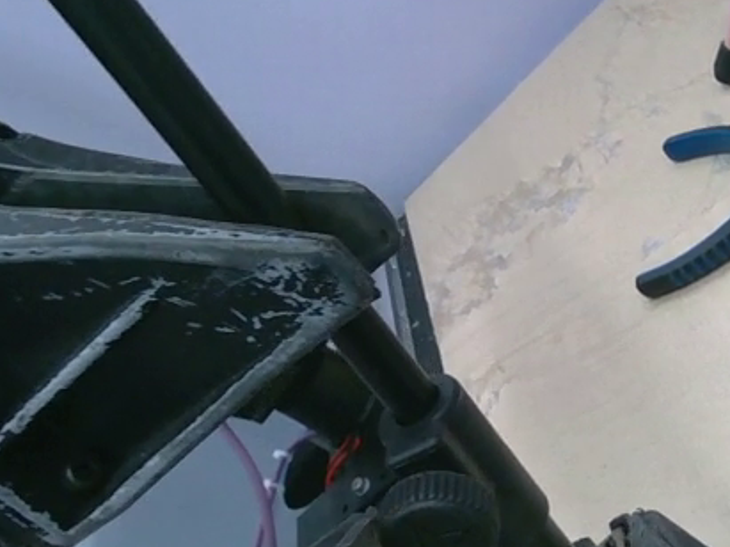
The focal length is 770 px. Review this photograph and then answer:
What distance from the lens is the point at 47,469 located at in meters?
0.156

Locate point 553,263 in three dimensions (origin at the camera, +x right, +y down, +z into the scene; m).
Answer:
(0.137, -0.008, 0.550)

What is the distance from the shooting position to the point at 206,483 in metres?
0.795

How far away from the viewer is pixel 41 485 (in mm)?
155

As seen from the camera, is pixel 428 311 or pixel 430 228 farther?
pixel 430 228

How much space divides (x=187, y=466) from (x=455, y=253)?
1.314ft

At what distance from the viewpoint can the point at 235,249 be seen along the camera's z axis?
0.130 m

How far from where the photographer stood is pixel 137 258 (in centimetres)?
13.6

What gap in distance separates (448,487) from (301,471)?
20.50 inches

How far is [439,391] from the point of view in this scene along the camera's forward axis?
0.151 meters

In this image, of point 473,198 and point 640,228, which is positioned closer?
point 640,228

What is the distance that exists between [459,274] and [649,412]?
0.903ft

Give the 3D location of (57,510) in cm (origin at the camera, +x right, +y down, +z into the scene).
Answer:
(-5.7, 4.5, 15.5)

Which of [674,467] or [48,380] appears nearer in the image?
[48,380]

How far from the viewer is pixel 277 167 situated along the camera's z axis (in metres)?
0.833

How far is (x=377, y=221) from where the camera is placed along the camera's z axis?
14.0 cm

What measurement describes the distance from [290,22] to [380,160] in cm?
15.9

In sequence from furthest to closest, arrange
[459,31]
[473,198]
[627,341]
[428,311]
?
[459,31] → [473,198] → [428,311] → [627,341]

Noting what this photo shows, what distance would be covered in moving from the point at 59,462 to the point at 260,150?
0.684m

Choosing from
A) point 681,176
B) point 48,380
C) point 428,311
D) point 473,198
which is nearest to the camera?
point 48,380

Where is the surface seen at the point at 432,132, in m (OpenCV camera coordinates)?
(0.073, -0.146, 0.817)

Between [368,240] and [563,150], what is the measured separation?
52.3cm

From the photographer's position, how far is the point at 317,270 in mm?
128
